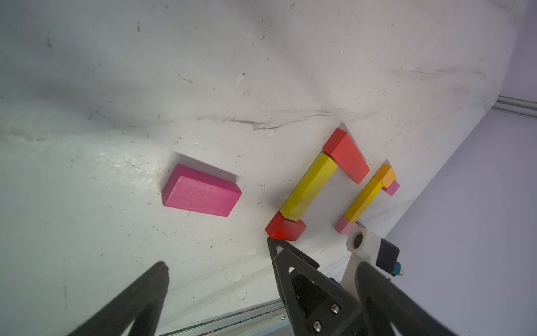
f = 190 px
In this image, is the lone magenta block near (200, 190) narrower than 6 cm? Answer yes or no. yes
How distant is the lone magenta block near (200, 190) from the long yellow block near (309, 186)? Reply in plain English. I get 13.3 cm.
Tell me how long the lone magenta block near (200, 190) is, end to end. Reply in plain English. That's around 6.1 cm.
Is the lone magenta block near (200, 190) nearer to the camera than the long yellow block near (309, 186), or the other way round? Reply in plain English. Should be the lone magenta block.
